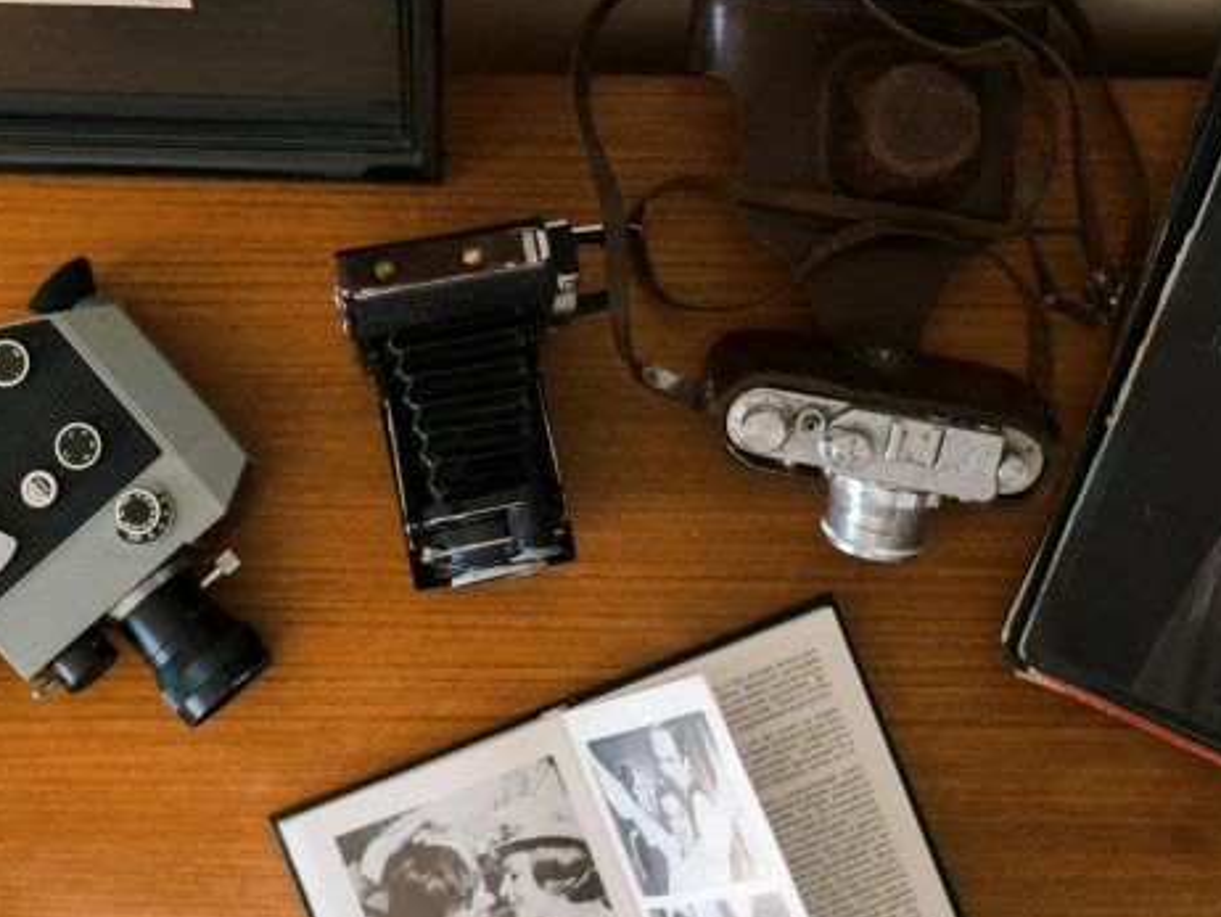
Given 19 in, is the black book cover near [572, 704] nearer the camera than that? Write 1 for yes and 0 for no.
0
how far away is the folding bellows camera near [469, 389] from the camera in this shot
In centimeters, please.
70.6 cm.
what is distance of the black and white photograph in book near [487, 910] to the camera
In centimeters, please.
74.7 cm.
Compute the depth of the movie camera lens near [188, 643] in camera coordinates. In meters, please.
0.696 m.
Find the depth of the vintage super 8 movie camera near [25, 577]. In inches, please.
26.8 in.
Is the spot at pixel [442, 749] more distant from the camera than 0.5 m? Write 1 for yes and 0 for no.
1
